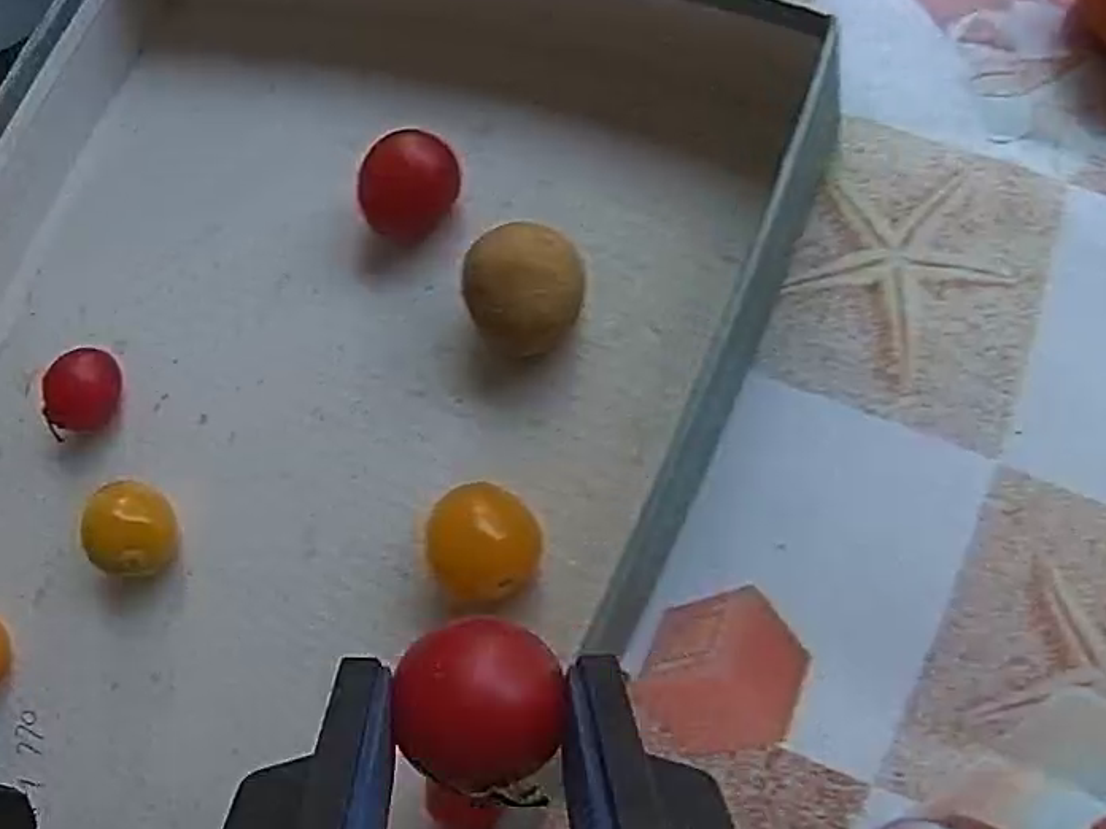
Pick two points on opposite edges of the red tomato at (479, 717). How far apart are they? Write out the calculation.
True span: about 2.2 cm
Edges: (479, 618), (479, 793)
Span in pixels = 793 - 618 = 175 px
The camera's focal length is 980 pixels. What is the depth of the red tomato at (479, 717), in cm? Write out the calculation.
Distance from the camera = focal length * true span / span in pixels = 980 * 2.2 / 175 = 12.3 cm
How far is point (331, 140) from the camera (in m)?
0.232
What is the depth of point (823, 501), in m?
0.174
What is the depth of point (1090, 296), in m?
0.164
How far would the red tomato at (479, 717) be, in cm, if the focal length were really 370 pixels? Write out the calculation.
Distance from the camera = focal length * true span / span in pixels = 370 * 2.2 / 175 = 4.7 cm
